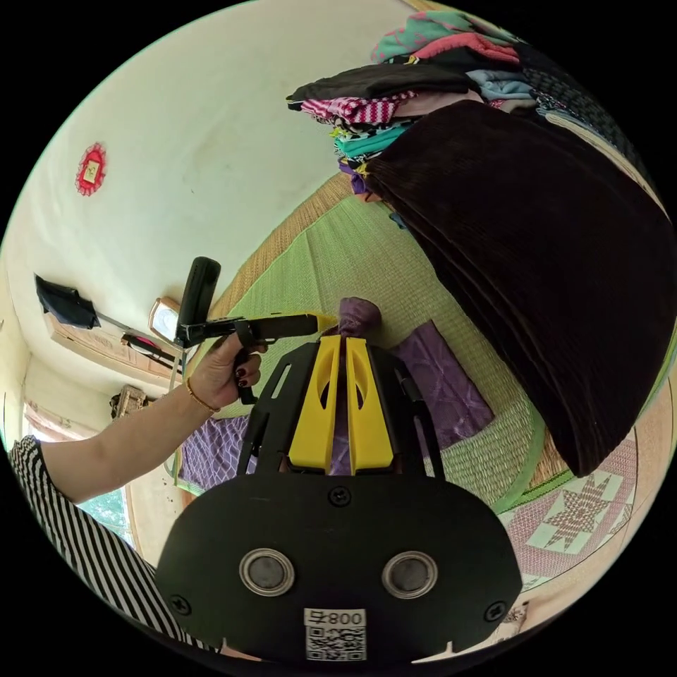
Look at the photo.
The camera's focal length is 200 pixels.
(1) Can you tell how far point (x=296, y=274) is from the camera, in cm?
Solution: 44.7 cm
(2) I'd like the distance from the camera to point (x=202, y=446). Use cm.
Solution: 45.1 cm
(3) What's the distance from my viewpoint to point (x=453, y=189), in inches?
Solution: 4.8 in
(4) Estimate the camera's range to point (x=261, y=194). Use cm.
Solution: 56.1 cm
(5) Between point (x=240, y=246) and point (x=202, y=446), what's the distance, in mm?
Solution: 756 mm
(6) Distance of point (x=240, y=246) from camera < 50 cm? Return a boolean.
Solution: false
